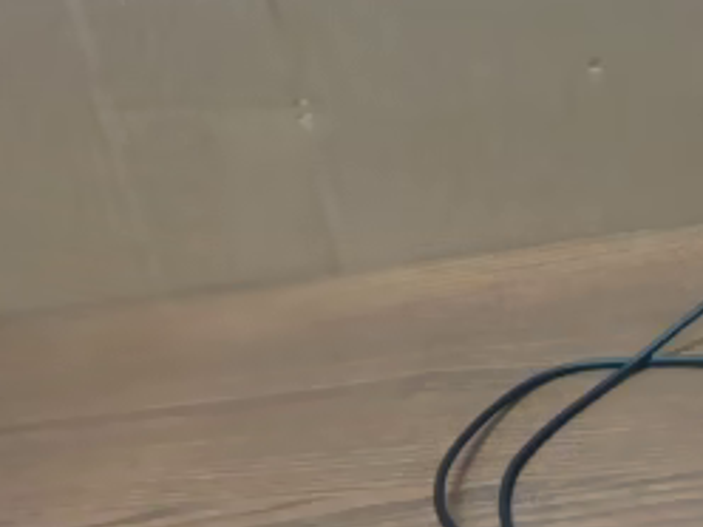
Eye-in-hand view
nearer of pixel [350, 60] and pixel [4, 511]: pixel [4, 511]
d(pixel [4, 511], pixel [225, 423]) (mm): 122
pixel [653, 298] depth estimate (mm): 521
